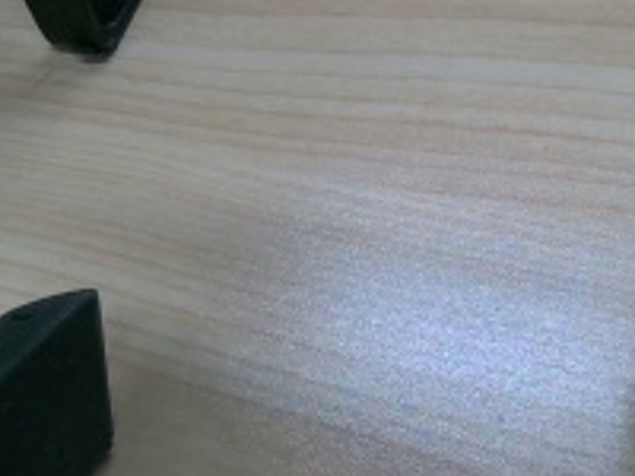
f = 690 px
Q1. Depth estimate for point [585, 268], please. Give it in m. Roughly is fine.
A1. approximately 0.06 m

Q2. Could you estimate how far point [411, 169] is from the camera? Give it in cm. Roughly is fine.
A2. approximately 7 cm

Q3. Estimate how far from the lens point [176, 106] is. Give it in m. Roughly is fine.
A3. approximately 0.07 m

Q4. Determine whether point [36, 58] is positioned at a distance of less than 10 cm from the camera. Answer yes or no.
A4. yes

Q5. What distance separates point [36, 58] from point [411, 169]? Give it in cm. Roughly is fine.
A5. approximately 4 cm

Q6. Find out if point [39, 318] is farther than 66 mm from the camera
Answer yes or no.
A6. no

